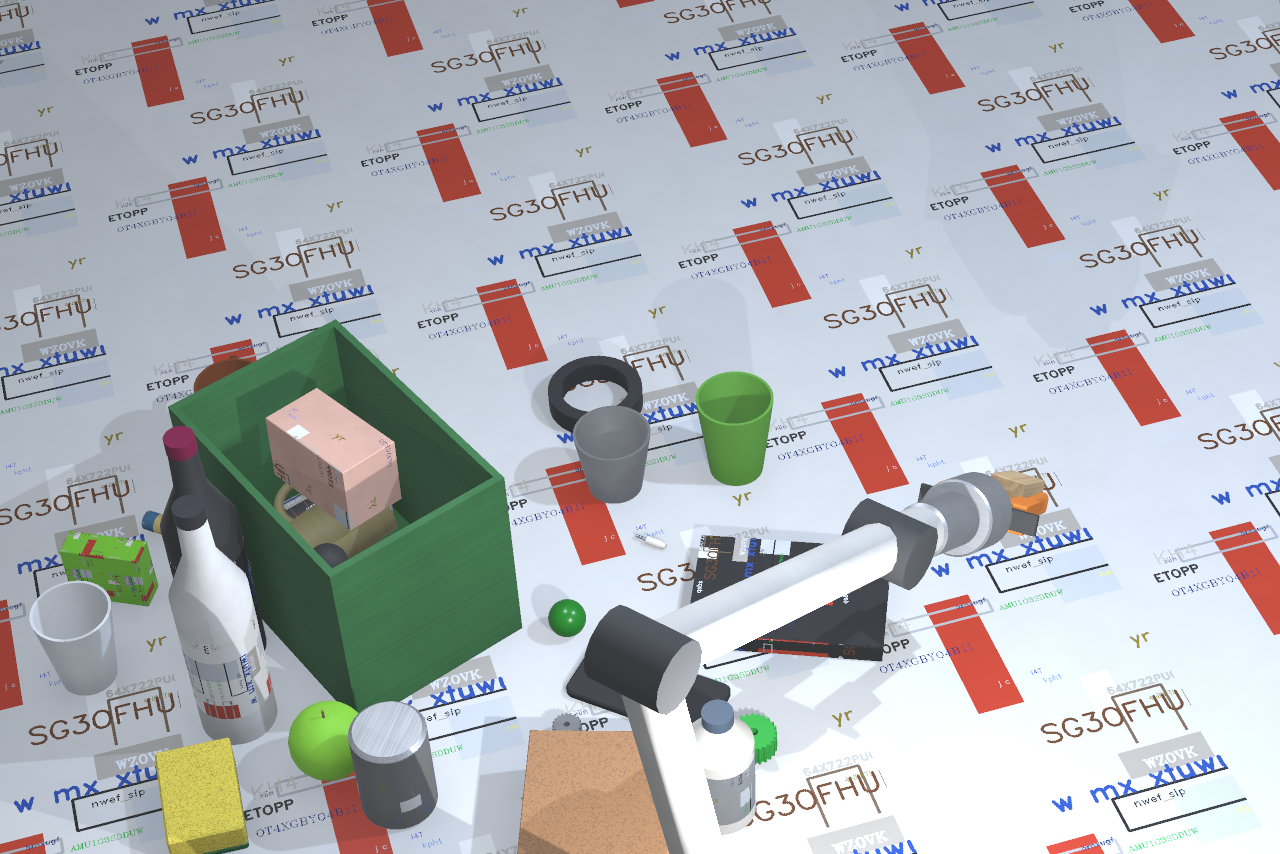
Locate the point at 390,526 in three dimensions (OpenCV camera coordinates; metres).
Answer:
(-0.254, 0.101, 2.569)

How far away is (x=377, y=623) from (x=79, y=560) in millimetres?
369

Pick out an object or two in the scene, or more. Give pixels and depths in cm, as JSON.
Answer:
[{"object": "sponge", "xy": [201, 799], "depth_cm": 240.4}]

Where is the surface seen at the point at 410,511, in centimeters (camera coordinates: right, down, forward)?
(-24.3, 8.9, 267.3)

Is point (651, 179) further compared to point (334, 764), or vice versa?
point (651, 179)

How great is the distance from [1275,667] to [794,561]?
2.395ft

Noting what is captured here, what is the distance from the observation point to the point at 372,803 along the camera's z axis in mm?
2386

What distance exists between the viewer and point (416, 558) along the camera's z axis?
2.414 metres

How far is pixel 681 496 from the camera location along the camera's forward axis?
270.8 centimetres

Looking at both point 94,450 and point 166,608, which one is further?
point 94,450

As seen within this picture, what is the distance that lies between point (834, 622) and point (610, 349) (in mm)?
497

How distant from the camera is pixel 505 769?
2.456 meters

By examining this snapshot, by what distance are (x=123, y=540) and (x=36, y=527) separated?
16.6 cm

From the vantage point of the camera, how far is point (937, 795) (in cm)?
241.0

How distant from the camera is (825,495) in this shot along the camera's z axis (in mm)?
2699

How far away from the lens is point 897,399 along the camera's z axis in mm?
2799

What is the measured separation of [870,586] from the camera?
2.576m

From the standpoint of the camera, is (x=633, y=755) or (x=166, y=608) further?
(x=166, y=608)
